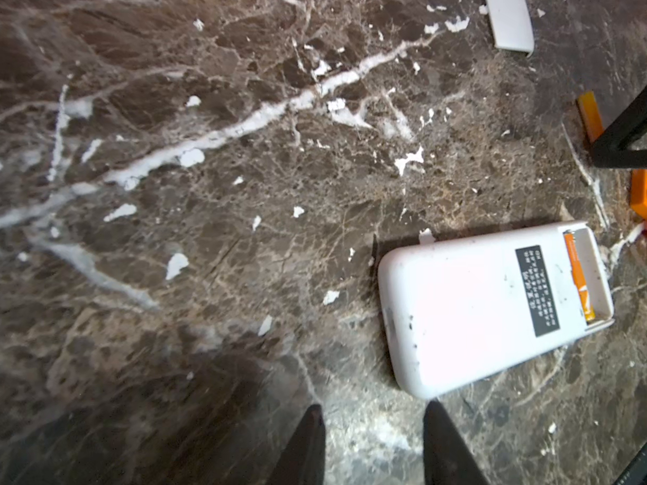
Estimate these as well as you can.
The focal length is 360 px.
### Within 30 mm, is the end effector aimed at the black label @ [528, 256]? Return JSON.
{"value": false}

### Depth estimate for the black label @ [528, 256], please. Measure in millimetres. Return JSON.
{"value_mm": 166}

